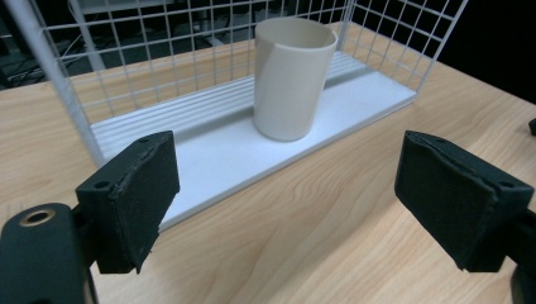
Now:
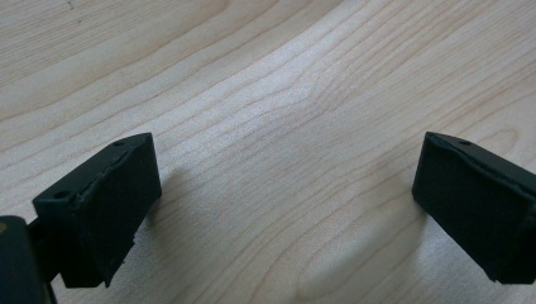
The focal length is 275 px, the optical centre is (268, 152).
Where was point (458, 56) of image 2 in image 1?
out of view
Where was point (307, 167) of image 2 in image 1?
out of view
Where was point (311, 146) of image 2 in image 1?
out of view
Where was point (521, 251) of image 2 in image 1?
on the gripper
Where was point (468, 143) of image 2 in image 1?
on the gripper
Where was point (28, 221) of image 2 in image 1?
on the gripper
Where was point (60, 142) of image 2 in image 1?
out of view
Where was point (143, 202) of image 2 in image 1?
on the gripper
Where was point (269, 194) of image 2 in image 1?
out of view
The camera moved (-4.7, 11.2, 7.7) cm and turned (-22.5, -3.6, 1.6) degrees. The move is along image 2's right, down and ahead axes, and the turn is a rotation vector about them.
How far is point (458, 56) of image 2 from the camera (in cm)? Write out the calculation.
In image 1: out of view, so can't triangulate
Depth by eye ~ 12.5 cm
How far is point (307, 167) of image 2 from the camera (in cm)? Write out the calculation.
In image 1: out of view, so can't triangulate
Depth by eye ~ 10.3 cm
